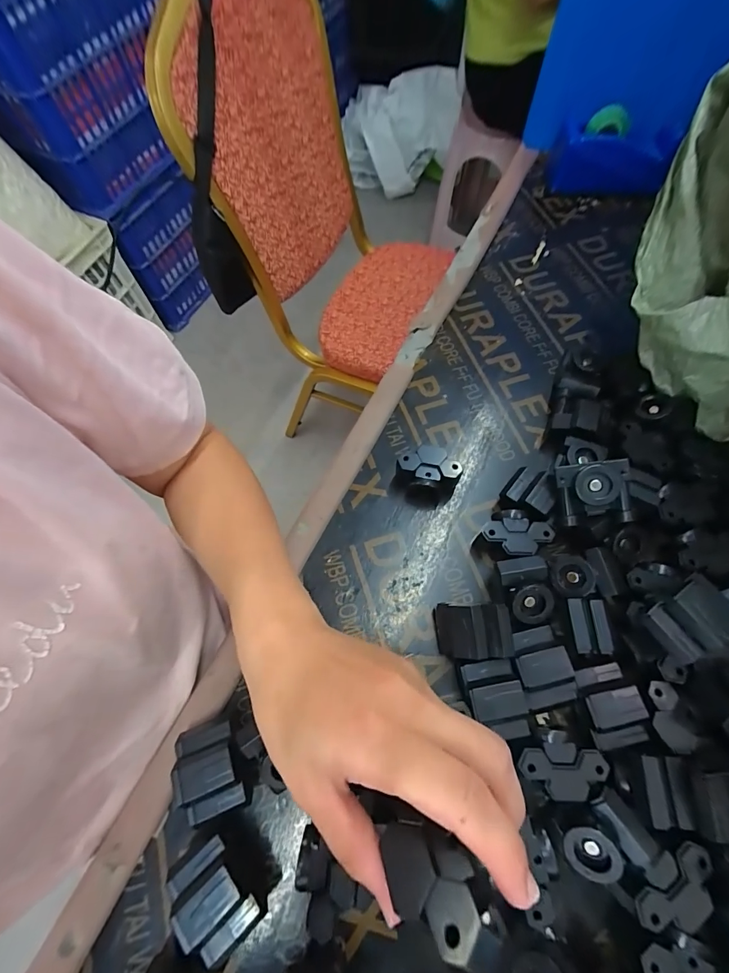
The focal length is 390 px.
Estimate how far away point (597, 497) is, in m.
0.296
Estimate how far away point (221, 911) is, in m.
0.232
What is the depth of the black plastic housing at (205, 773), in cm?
27.8
